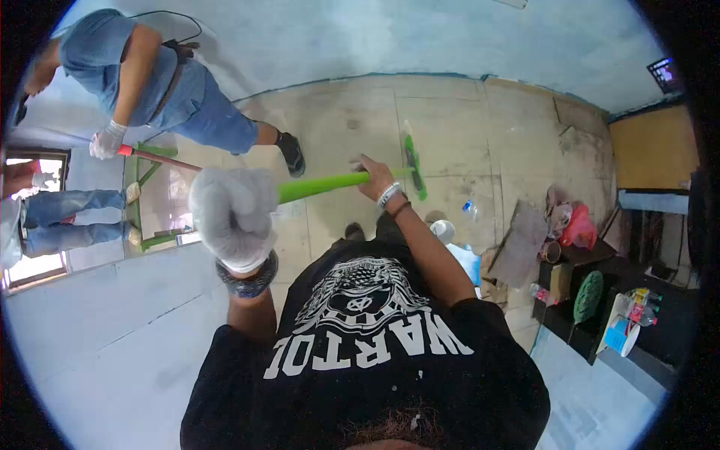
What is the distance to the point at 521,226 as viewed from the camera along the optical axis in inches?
49.04

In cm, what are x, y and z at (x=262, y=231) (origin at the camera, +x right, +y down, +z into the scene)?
(-8.2, 0.6, 20.0)

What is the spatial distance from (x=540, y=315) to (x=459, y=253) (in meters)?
0.92

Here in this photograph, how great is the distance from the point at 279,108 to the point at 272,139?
0.36 meters

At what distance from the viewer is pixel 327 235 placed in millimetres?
1349

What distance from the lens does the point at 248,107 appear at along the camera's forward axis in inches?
49.69

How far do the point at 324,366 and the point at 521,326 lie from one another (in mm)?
1796

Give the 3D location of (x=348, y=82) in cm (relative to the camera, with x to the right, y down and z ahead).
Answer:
(-2.6, -89.7, 125.4)

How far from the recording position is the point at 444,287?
352 millimetres

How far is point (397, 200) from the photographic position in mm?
462

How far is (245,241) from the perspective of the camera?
0.586ft

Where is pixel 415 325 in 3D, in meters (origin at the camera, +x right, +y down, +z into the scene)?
(0.069, 0.108, 0.229)

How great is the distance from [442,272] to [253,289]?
11.79 inches

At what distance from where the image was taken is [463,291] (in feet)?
1.09

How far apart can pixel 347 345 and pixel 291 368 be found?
0.06 metres

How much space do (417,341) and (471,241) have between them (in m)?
1.30

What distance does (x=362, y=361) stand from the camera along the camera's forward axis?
0.647 feet

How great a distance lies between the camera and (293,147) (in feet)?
4.24
